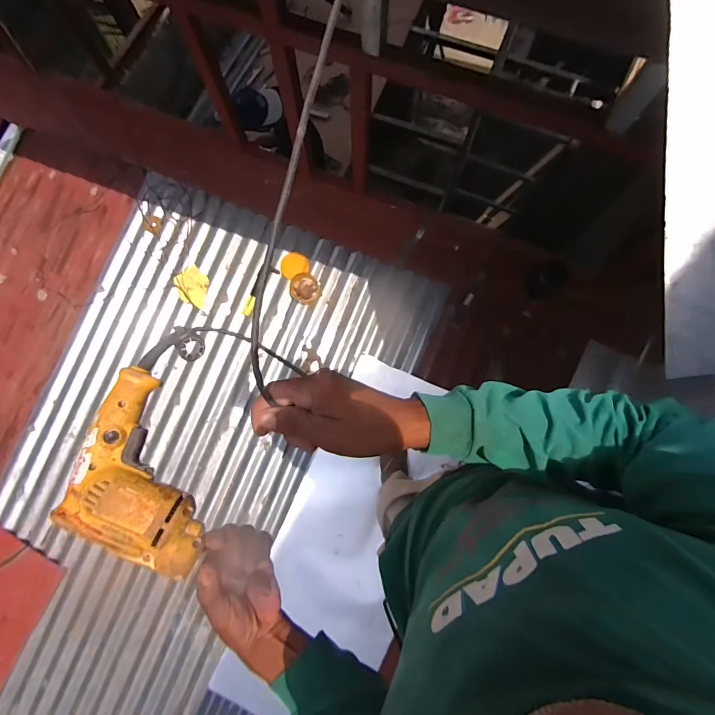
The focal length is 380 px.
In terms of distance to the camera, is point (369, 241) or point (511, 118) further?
point (511, 118)

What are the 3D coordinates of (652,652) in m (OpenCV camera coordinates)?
(0.131, 0.131, 0.169)

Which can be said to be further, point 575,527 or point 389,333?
point 389,333

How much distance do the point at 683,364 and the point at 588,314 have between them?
1184mm

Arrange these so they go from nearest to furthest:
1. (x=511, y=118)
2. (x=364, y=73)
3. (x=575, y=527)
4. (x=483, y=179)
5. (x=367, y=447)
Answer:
(x=575, y=527) → (x=367, y=447) → (x=364, y=73) → (x=511, y=118) → (x=483, y=179)

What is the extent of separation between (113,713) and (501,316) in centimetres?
225.6

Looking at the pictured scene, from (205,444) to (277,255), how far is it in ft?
2.87

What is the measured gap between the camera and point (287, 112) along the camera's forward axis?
1.25 meters

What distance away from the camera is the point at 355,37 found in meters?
0.98

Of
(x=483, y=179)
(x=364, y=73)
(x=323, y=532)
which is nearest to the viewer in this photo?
(x=364, y=73)

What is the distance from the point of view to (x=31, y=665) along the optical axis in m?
1.60

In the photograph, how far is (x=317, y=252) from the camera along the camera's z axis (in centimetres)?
162.9

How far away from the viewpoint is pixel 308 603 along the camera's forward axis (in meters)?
1.44

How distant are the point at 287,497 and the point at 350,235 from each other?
3.650ft

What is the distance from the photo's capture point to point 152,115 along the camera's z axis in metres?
1.82

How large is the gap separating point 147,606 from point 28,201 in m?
1.94

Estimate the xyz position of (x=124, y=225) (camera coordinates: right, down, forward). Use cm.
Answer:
(-107.3, -60.8, 174.7)

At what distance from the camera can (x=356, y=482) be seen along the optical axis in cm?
160.3

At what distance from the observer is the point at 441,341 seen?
60.02 inches

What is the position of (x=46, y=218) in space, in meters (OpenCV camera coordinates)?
(-1.495, -0.664, 1.822)

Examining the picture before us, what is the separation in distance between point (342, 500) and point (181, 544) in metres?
1.26

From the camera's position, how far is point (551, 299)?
150.2 centimetres
